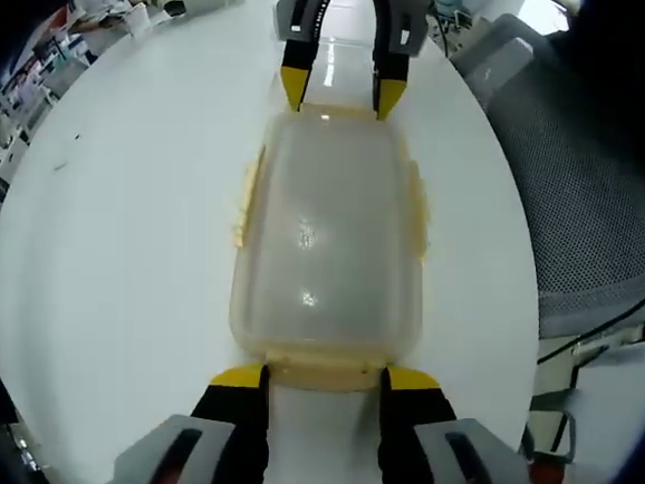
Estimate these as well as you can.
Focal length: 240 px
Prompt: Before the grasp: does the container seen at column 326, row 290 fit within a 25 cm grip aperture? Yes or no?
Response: yes

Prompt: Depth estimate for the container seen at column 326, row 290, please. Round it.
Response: 13 cm

